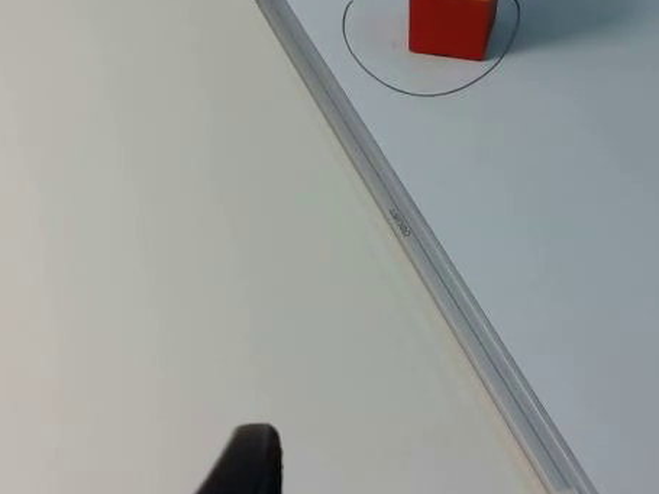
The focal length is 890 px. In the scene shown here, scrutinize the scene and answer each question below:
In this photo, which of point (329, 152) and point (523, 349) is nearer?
point (523, 349)

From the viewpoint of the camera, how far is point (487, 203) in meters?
0.51

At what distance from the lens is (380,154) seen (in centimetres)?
53.8

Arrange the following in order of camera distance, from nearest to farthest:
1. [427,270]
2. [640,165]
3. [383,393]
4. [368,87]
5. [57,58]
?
[383,393]
[427,270]
[640,165]
[368,87]
[57,58]

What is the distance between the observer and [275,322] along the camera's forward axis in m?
0.47

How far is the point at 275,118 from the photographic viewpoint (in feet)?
1.87

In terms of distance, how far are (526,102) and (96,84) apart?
287mm

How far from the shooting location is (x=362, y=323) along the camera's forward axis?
0.46 metres

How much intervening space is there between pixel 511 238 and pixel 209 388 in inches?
7.22

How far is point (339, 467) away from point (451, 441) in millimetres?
54

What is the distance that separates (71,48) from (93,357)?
0.885 feet

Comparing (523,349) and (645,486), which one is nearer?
(645,486)

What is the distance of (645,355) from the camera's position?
1.439ft

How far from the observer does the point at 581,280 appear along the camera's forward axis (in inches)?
18.47

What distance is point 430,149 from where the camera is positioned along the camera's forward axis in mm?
537

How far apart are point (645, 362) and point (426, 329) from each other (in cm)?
10.7

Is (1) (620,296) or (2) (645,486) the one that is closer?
(2) (645,486)

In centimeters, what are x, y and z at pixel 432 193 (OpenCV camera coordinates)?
(6.0, -3.1, 51.5)

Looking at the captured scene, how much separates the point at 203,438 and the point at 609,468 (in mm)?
187

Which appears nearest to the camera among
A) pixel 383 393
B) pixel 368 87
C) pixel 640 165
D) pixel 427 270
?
pixel 383 393

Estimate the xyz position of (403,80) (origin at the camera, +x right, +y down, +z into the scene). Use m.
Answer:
(0.048, -0.109, 0.579)

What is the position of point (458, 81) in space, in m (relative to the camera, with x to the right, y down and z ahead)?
(0.083, -0.107, 0.575)

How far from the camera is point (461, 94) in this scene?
567 mm
